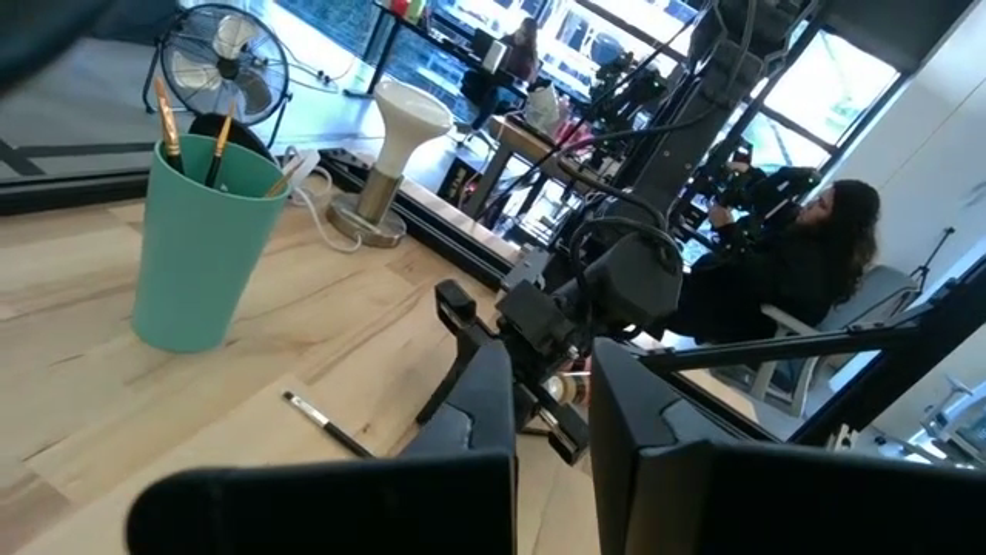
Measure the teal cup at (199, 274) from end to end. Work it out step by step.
Actual size ~ 14.1 cm
Edge pixels: (184, 352), (225, 148)
Apparent size = sqrt((225 - 184)**2 + (352 - 148)**2) = 208 px
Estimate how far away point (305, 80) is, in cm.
363.2
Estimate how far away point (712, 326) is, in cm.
212.3
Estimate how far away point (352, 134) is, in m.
3.31
